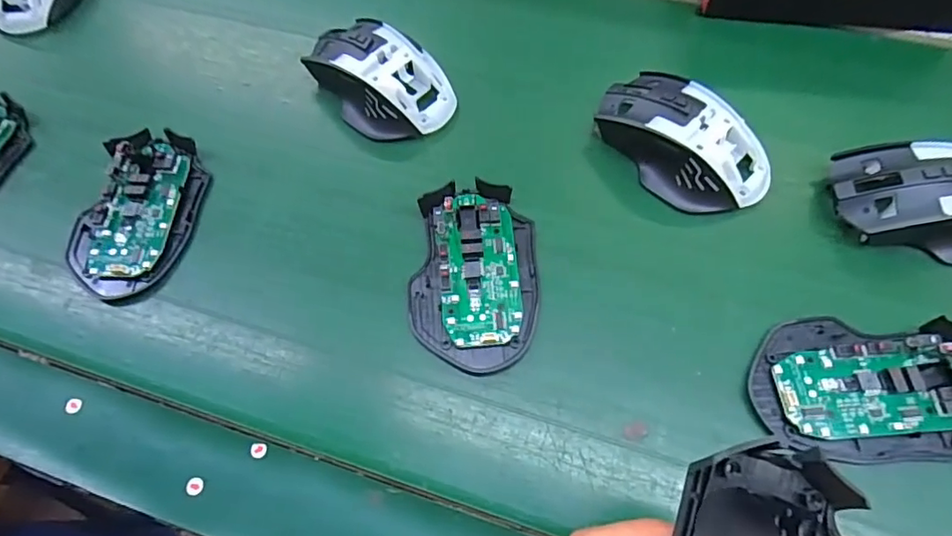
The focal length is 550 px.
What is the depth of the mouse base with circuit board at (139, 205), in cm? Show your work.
Edges: (169, 129), (105, 302)
Physical span ≈ 11.7 cm
Apparent span = √((169 - 105)² + (302 - 129)²) = 184 px
Distance = focal length · physical span / apparent span = 550 · 11.7 / 184 = 35.0 cm
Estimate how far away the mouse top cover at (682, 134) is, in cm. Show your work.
Edges: (621, 82), (747, 207)
Physical span ≈ 11.3 cm
Apparent span = √((747 - 621)² + (207 - 82)²) = 177 px
Distance = focal length · physical span / apparent span = 550 · 11.3 / 177 = 35.1 cm
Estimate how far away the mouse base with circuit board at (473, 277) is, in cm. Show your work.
Edges: (477, 178), (477, 375)
Physical span ≈ 11.5 cm
Apparent span = 375 - 178 = 197 px
Distance = focal length · physical span / apparent span = 550 · 11.5 / 197 = 32.1 cm
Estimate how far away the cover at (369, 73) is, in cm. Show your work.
Edges: (338, 28), (418, 137)
Physical span ≈ 9.4 cm
Apparent span = √((418 - 338)² + (137 - 28)²) = 135 px
Distance = focal length · physical span / apparent span = 550 · 9.4 / 135 = 38.3 cm
